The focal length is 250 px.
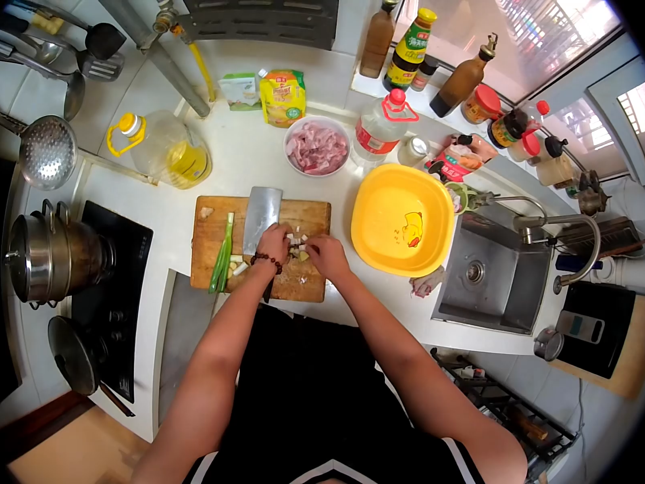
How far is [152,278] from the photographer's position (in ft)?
2.245

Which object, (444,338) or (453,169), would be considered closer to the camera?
(453,169)

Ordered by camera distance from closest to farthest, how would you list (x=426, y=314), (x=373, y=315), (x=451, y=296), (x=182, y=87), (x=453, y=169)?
(x=373, y=315) → (x=182, y=87) → (x=453, y=169) → (x=426, y=314) → (x=451, y=296)

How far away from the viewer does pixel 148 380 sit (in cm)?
66.1

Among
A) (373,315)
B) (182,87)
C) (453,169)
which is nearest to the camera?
(373,315)

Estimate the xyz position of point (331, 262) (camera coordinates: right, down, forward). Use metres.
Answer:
(0.021, 0.045, 0.558)

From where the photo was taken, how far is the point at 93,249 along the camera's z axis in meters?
0.539

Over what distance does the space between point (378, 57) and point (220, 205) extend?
0.585 metres

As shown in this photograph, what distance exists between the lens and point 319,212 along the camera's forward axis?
67.4cm

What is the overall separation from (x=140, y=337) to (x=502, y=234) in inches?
58.64

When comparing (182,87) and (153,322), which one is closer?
(182,87)

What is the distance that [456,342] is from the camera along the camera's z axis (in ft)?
2.350

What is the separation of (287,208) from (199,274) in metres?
0.326

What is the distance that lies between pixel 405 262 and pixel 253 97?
0.654 metres

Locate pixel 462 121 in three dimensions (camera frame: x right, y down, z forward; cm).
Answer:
(39.7, -33.2, 55.4)

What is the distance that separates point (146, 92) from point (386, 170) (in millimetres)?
790

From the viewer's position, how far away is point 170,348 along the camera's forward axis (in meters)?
0.819

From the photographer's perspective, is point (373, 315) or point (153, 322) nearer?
point (373, 315)

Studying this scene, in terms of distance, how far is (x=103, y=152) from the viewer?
1.313 ft

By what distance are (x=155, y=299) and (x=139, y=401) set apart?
0.514 m

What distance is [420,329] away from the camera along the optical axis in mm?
708

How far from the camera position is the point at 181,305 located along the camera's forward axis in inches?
33.89

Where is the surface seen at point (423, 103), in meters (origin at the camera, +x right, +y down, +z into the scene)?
(0.280, -0.371, 0.556)
